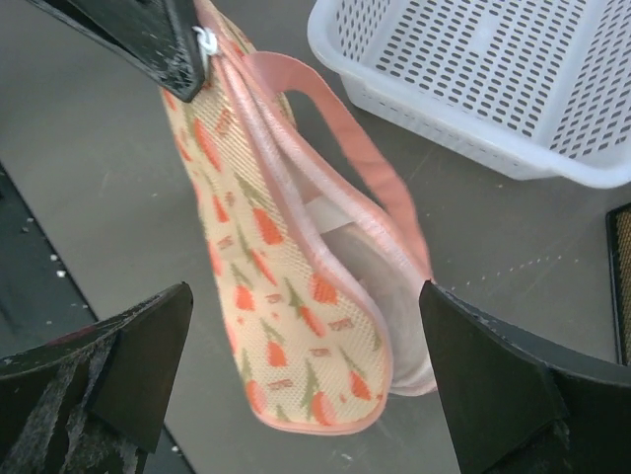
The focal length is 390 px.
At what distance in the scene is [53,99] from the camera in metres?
0.385

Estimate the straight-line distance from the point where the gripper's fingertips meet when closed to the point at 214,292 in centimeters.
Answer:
21.9

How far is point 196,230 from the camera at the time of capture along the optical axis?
35.9cm

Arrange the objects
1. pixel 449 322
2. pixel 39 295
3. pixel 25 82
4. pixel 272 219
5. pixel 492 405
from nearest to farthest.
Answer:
pixel 492 405 < pixel 449 322 < pixel 272 219 < pixel 39 295 < pixel 25 82

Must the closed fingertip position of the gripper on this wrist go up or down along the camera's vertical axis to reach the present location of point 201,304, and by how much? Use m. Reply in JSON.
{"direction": "down", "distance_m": 0.037}

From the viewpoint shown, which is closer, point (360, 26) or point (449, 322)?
point (449, 322)

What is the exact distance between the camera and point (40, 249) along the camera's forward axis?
353 millimetres

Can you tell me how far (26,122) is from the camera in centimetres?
37.9

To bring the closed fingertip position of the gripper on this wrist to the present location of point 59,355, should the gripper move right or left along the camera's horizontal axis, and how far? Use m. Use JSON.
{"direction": "left", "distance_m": 0.051}

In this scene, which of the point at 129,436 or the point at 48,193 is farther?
the point at 48,193

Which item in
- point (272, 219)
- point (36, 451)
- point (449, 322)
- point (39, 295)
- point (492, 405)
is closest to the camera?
point (36, 451)

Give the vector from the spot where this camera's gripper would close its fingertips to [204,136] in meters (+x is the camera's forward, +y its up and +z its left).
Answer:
(0.030, 0.068, 0.048)

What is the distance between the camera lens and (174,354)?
5.15 inches

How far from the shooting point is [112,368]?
0.090 meters

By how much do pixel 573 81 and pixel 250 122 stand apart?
379mm

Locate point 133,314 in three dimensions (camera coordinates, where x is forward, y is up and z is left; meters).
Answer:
(0.108, -0.021, 0.051)

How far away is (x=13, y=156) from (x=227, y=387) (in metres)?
0.305

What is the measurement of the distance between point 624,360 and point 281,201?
0.352 m

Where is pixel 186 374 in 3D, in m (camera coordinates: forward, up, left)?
(0.334, -0.117, 0.112)

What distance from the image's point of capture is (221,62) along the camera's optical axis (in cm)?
14.9

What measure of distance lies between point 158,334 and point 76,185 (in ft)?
1.049

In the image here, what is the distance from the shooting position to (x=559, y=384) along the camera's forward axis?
2.68 inches

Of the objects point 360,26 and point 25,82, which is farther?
point 25,82

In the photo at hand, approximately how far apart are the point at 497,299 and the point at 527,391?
0.300 meters

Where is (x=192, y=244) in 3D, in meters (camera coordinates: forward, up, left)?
(0.357, -0.004, 0.113)

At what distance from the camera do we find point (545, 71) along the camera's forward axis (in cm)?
39.1

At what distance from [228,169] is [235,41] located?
2.10 inches
